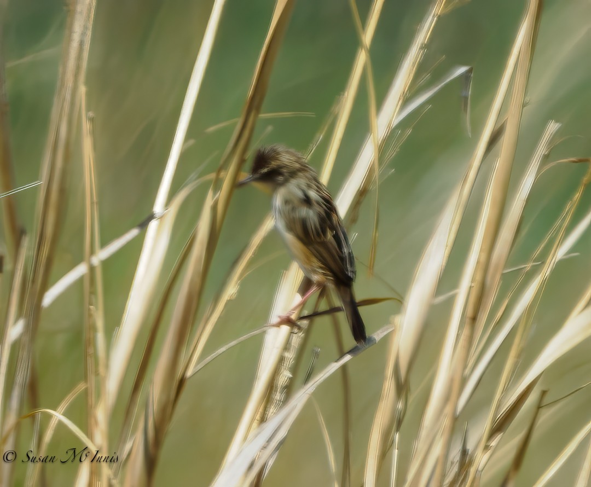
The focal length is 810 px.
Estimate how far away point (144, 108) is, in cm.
41.5
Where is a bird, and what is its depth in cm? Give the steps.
Location: (310, 226)
Edge pixels: (268, 146), (364, 341)
Size in the image = √((364 − 268)² + (341 − 146)²) = 217 px
True size ≈ 10.0 cm
Depth = focal length × true size / size in the image = 810 × 10.0 / 217 = 37.3 cm
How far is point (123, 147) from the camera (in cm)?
41.3
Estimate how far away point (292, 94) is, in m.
0.441
